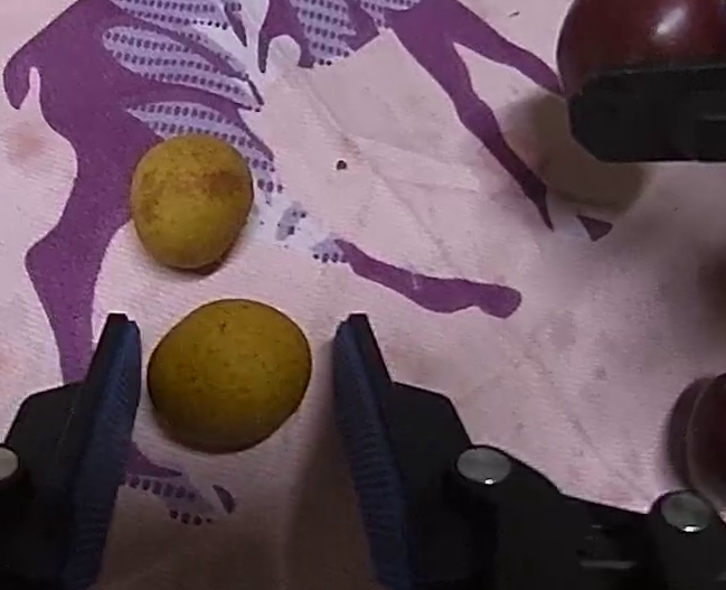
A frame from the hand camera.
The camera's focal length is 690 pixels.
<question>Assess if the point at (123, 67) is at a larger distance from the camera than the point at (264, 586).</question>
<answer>Yes</answer>
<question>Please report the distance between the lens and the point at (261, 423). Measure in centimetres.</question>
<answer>About 11.3 cm</answer>
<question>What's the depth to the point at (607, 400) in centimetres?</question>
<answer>About 14.1 cm</answer>
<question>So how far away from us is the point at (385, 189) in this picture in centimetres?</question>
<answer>About 15.4 cm</answer>
